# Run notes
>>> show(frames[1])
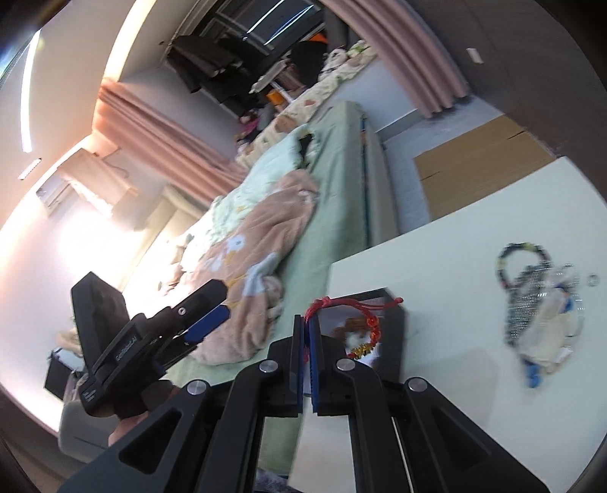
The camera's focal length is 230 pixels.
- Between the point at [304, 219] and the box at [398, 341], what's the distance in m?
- 0.43 metres
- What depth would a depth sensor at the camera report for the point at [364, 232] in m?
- 0.59 metres
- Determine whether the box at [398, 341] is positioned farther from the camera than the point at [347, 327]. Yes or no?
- No
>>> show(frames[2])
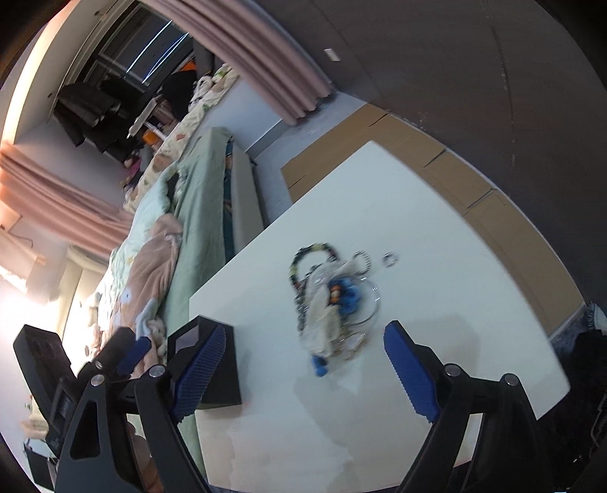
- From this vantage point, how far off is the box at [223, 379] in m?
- 0.25 metres
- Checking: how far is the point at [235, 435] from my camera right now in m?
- 0.23 metres
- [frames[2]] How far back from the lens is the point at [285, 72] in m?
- 1.13 metres
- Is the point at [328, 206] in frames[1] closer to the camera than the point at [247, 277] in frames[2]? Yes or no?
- No
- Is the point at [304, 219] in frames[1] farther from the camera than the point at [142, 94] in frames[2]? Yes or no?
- No
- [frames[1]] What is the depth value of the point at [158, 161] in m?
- 1.90 metres
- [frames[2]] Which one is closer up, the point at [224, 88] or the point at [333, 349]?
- The point at [333, 349]
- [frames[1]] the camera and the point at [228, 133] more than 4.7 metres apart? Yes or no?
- No
